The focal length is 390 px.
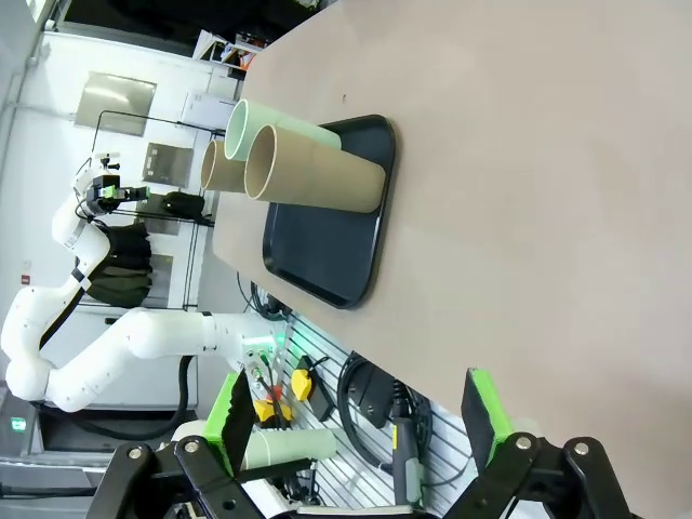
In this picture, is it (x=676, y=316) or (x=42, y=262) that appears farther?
(x=42, y=262)

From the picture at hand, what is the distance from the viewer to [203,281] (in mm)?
4061

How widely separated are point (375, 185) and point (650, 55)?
338 millimetres

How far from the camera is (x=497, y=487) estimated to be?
71 mm

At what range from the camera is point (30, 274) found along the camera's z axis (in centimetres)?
290.3

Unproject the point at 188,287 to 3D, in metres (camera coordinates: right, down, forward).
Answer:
(-1.777, 0.205, 4.132)

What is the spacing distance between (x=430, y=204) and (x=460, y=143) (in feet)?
0.25

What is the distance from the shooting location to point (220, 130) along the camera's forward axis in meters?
3.84

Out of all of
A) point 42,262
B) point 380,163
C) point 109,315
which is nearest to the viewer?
point 380,163

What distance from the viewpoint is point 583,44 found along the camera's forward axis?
0.27 meters

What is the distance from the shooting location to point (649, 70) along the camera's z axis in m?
0.22

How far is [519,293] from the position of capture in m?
0.32

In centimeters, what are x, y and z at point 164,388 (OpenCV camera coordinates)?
(-208.7, 136.7, 399.9)

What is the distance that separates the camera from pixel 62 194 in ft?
9.68

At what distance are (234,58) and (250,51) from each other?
1.123 ft

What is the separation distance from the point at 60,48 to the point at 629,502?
14.326ft

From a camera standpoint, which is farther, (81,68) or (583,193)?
(81,68)

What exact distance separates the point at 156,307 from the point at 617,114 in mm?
4407

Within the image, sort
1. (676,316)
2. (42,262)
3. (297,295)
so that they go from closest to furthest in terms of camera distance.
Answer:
(676,316)
(297,295)
(42,262)

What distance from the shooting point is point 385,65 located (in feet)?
1.64

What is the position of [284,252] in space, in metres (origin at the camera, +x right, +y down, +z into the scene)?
(-0.112, -0.029, 0.690)

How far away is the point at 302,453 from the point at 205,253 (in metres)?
3.71

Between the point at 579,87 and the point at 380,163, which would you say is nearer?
the point at 579,87
